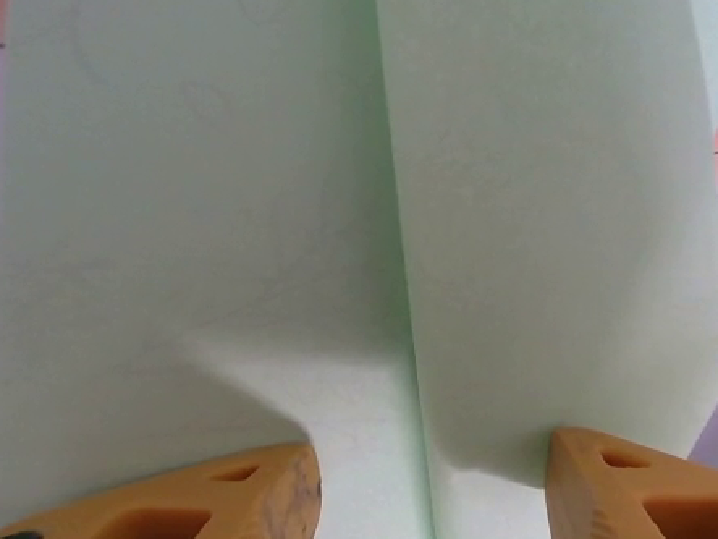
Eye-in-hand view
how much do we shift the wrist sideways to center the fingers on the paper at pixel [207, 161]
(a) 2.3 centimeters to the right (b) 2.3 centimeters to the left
(b) 2.3 centimeters to the left
